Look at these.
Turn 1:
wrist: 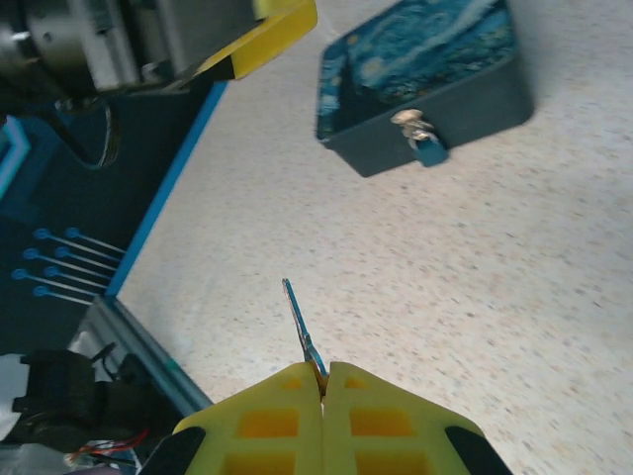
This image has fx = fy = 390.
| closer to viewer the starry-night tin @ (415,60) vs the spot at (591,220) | The spot at (591,220) |
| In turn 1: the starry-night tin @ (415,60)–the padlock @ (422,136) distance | 6.0 cm |
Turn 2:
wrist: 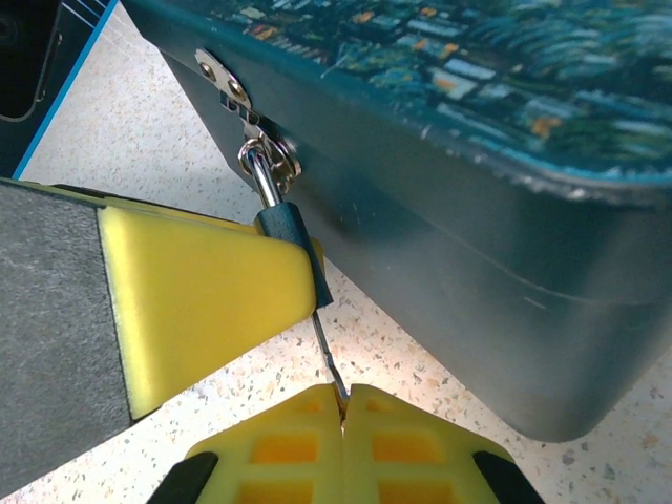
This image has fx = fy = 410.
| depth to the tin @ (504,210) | 4.9 cm |
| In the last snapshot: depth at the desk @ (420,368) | 15.0 cm |
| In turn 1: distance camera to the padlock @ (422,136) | 32.7 cm |
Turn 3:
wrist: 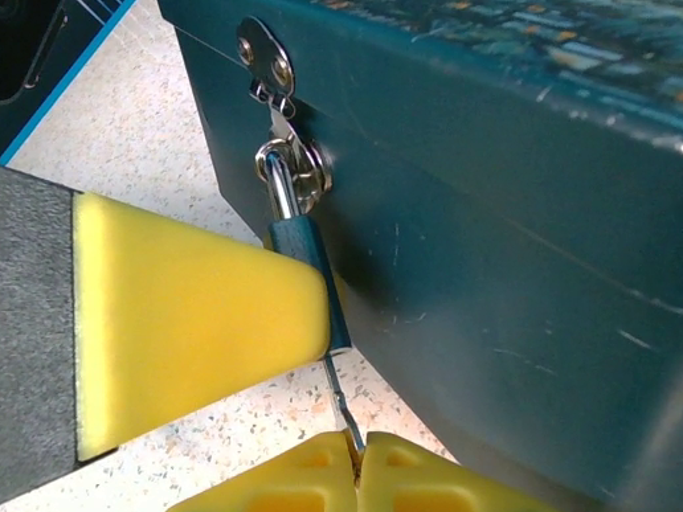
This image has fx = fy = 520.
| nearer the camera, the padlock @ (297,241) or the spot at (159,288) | The spot at (159,288) |
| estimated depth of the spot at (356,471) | 7.6 cm |
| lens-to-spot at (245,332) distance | 7.6 cm |
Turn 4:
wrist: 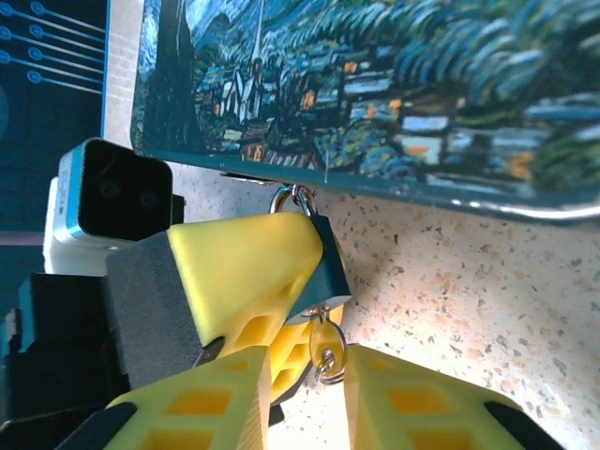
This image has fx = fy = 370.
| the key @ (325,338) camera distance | 10.4 cm |
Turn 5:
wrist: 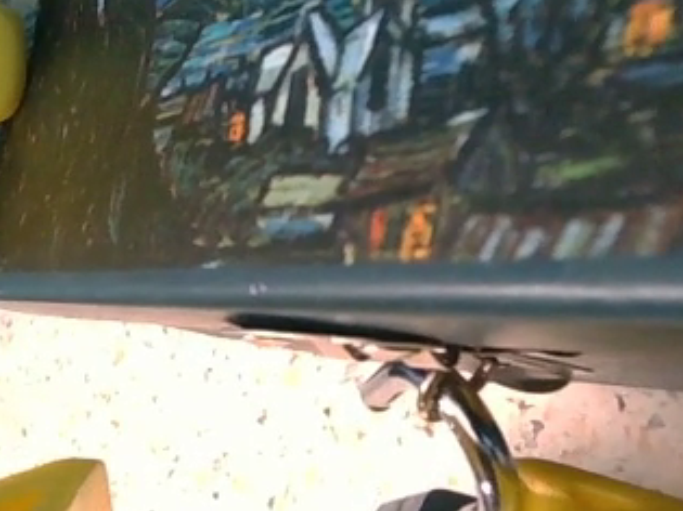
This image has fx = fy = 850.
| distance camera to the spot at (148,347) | 22.1 cm |
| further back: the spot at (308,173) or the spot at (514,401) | The spot at (514,401) |
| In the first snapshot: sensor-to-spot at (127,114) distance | 67.9 cm |
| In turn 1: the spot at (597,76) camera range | 29.3 cm |
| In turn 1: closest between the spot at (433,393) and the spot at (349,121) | The spot at (433,393) |
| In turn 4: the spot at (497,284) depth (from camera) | 11.0 cm |
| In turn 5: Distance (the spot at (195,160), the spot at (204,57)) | 1.0 cm |
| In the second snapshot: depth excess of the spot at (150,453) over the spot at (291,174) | 10.5 cm |
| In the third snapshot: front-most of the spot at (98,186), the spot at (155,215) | The spot at (155,215) |
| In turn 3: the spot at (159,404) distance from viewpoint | 6.8 cm |
